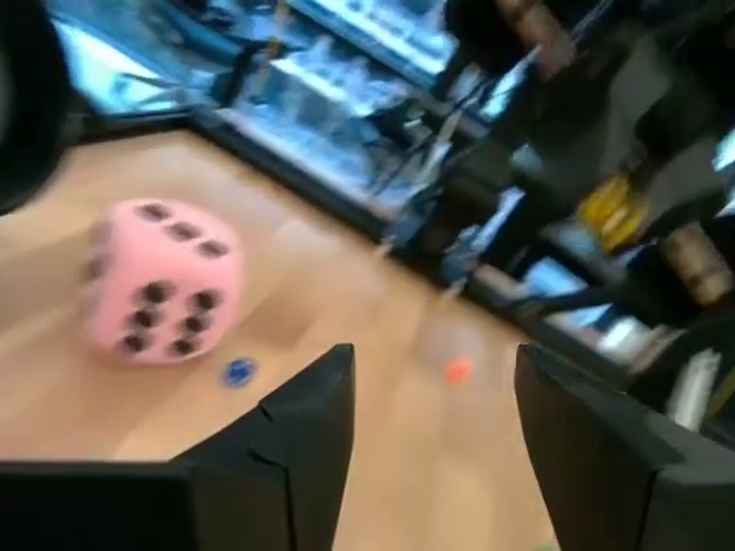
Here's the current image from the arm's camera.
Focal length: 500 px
<question>How far from the camera would you say the surface at (498,138) is? Answer in centimetres. Number only.</question>
<answer>58.2</answer>
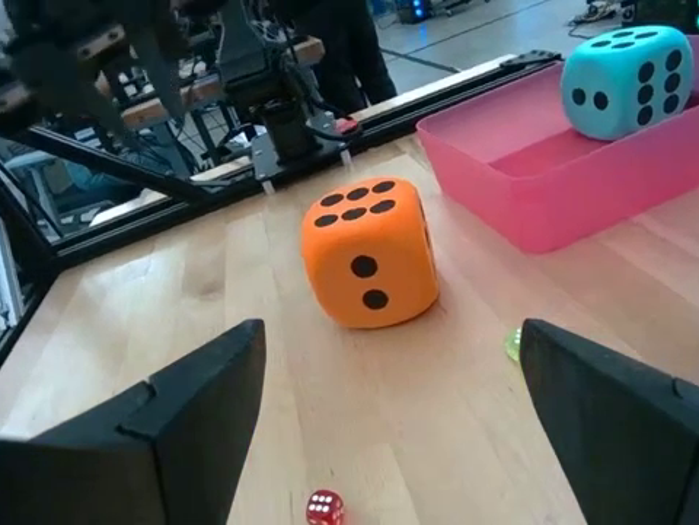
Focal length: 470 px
<question>How far from the camera would you say the surface at (447,53) is? Answer in centimetres. Number only.</question>
<answer>386.1</answer>
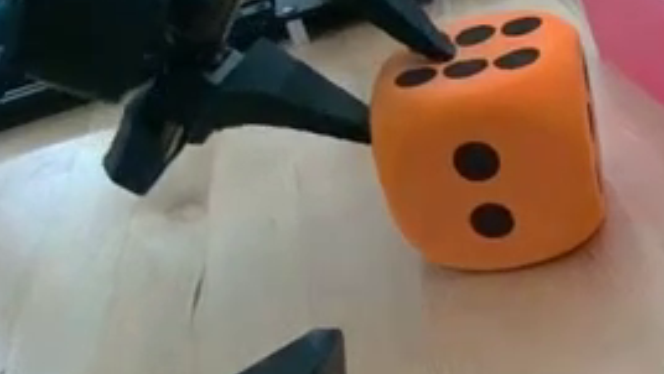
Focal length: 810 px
<question>How far from the camera would you say the surface at (382,18) is? Answer in centimetres. Number only.</question>
<answer>31.1</answer>
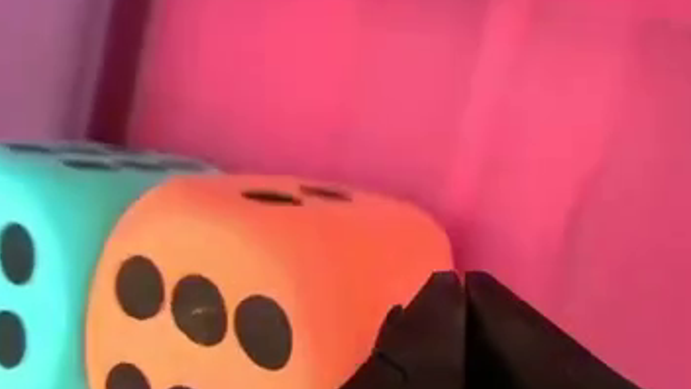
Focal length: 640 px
<question>How far from the camera would you say the surface at (505,134) is? Answer in centimetres. Number only.</question>
<answer>19.7</answer>
